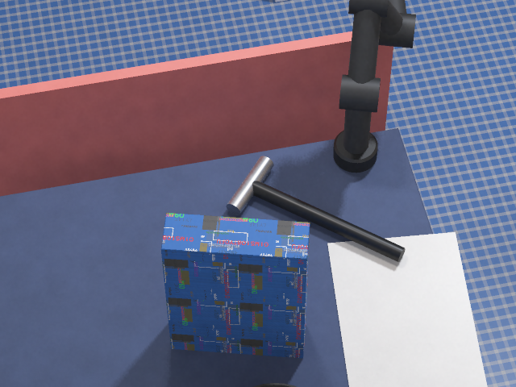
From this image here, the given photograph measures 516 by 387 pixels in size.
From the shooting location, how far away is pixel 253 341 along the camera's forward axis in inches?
92.25

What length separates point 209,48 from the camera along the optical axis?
154.46 inches

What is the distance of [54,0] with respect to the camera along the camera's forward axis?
13.188 feet

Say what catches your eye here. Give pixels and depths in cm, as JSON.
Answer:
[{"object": "box", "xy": [236, 284], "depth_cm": 221.4}]

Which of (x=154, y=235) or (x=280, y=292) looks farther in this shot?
(x=154, y=235)

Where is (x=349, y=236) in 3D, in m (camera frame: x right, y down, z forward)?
(0.145, 0.069, 2.479)

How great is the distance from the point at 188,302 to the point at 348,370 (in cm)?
27.8

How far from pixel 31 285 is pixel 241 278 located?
1.369 feet

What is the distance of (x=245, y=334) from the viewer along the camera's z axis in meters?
2.327

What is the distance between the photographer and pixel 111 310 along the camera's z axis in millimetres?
2425

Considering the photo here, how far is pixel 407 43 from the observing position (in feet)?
8.190

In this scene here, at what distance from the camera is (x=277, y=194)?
2.516 m

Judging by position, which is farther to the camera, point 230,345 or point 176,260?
point 230,345

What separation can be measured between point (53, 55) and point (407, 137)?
912 millimetres

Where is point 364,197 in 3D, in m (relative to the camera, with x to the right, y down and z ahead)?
(0.173, 0.007, 2.545)

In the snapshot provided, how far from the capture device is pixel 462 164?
3713 millimetres

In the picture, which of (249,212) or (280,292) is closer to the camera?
(280,292)

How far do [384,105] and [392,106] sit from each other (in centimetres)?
109.2
